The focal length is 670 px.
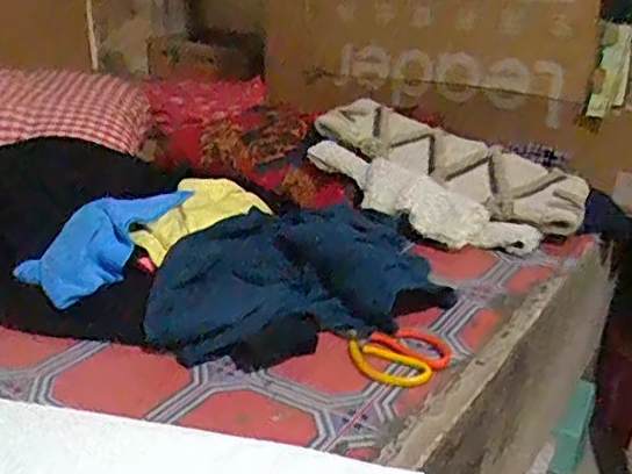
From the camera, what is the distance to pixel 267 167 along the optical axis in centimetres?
125.0

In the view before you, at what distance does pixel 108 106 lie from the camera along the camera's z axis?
1.384 metres

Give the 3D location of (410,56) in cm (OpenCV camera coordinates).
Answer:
(18.6, -35.5, 131.2)

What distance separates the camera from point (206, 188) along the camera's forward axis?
43.61 inches

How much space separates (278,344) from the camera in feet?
2.613

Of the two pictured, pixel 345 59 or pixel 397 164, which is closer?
pixel 397 164

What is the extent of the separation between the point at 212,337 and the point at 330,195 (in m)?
0.453

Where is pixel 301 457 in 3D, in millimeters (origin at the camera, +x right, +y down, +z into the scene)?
(-13, 190, 575)

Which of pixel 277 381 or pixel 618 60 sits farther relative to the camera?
pixel 618 60

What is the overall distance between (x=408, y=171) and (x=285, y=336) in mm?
452

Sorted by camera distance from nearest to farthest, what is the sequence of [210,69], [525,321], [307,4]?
[525,321] → [307,4] → [210,69]

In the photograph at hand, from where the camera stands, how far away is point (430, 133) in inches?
48.96

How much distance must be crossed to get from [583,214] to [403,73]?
0.490m

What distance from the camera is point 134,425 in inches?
24.54

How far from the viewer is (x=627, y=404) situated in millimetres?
1505

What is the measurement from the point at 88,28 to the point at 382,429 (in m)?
2.285

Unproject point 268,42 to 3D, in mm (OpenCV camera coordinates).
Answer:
(-131, -543, 1863)

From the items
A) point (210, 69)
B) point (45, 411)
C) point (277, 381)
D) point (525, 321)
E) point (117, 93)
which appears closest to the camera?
point (45, 411)

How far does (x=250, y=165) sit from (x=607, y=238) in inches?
25.33

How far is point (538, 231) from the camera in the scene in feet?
3.566

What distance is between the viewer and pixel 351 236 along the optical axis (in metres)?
0.932

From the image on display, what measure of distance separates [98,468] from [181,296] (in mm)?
309
